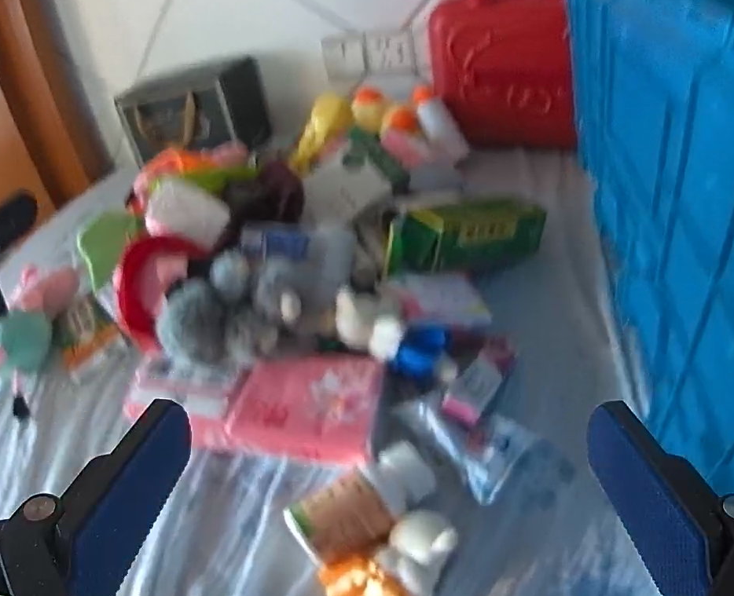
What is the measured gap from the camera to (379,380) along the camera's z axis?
0.376 meters

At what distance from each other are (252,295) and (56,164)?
0.914 m

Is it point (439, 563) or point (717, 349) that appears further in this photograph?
point (439, 563)

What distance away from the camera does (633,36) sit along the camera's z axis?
0.808ft

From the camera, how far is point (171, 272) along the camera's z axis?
1.388 ft

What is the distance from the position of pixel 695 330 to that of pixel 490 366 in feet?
0.623

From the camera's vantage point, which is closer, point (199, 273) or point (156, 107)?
point (199, 273)

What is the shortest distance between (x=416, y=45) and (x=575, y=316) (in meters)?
0.532

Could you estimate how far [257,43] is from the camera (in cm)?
77.6

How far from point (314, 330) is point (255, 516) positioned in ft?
0.539

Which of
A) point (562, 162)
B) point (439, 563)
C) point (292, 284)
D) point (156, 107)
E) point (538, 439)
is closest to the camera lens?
point (439, 563)

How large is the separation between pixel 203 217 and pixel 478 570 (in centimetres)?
39.3

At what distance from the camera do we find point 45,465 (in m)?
0.415

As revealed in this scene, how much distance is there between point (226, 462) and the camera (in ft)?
1.303

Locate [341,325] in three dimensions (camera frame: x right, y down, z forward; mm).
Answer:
(-21, 22, 391)

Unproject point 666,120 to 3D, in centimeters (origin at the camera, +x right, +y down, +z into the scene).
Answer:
(17.0, -9.9, 22.3)

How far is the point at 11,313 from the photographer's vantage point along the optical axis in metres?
0.498

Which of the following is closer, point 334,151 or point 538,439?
point 538,439

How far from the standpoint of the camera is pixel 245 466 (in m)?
0.391

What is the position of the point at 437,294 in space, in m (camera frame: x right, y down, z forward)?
(0.062, -0.003, 0.427)

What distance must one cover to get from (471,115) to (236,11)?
0.469 meters

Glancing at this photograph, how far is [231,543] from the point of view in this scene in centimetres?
33.9

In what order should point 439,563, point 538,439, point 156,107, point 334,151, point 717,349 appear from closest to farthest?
point 717,349
point 439,563
point 538,439
point 334,151
point 156,107
